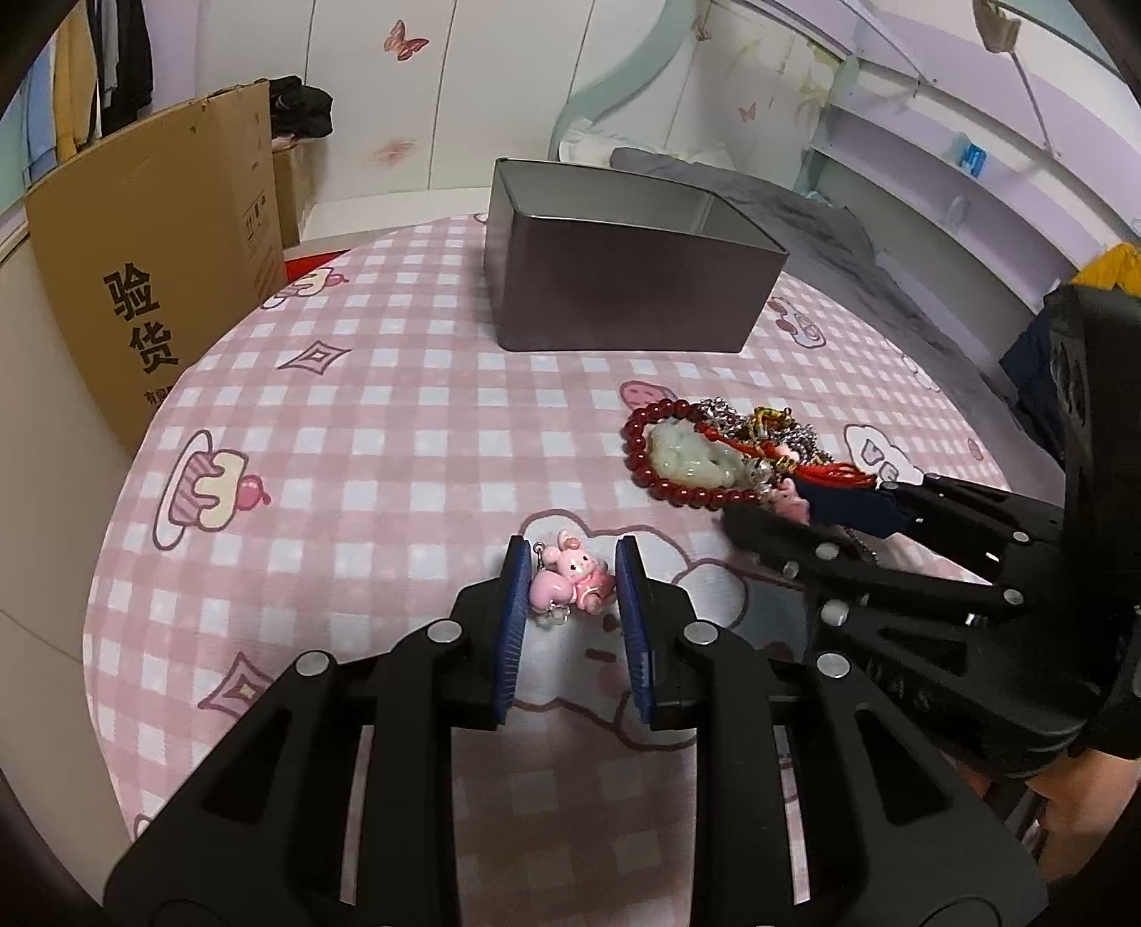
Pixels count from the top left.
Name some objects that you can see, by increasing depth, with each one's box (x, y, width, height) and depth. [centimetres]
- red bead bracelet: [621, 399, 138, 112], 16.4 cm
- gray metal box: [484, 159, 304, 194], 17.0 cm
- silver metal chain: [697, 396, 50, 40], 19.3 cm
- brown cardboard box: [273, 140, 41, 108], 68.8 cm
- gray blanket: [611, 148, 454, 357], 109.8 cm

